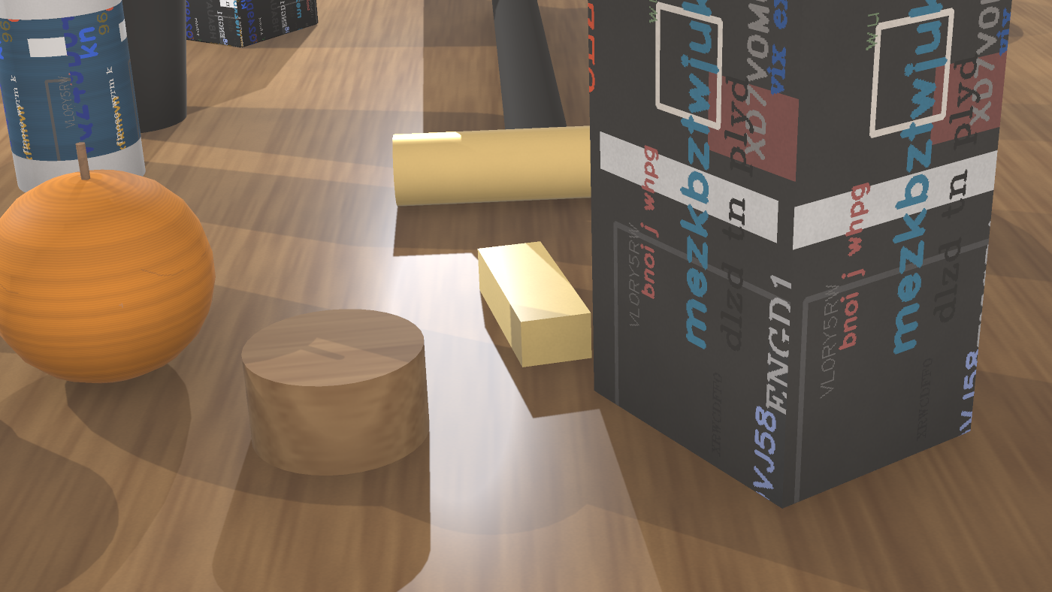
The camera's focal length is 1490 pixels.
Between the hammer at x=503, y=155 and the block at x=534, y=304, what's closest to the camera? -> the block
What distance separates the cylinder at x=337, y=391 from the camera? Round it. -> around 37 cm
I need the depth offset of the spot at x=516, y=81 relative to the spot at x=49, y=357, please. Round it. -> around 22 cm
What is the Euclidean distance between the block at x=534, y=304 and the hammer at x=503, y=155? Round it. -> around 12 cm
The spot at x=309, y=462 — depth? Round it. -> around 37 cm
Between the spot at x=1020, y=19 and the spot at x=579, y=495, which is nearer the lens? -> the spot at x=579, y=495
